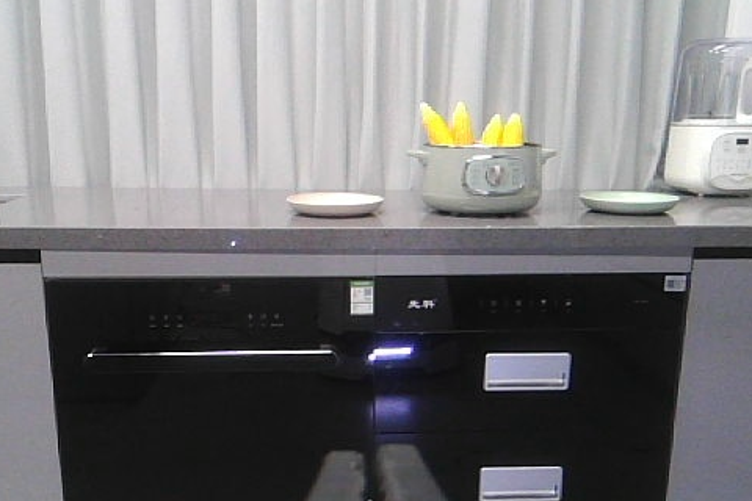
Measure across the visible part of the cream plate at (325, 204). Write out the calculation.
True span ≈ 18.2 cm
Edges: (289, 204), (383, 204)
Span in pixels = 383 - 289 = 94 px
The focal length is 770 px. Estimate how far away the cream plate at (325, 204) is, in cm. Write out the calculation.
Distance = focal length * true span / span in pixels = 770 * 18.2 / 94 = 149.1 cm
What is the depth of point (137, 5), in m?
1.85
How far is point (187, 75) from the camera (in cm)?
189.1
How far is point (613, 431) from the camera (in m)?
1.51
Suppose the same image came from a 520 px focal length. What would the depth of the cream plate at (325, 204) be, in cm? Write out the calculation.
Distance = focal length * true span / span in pixels = 520 * 18.2 / 94 = 100.7 cm
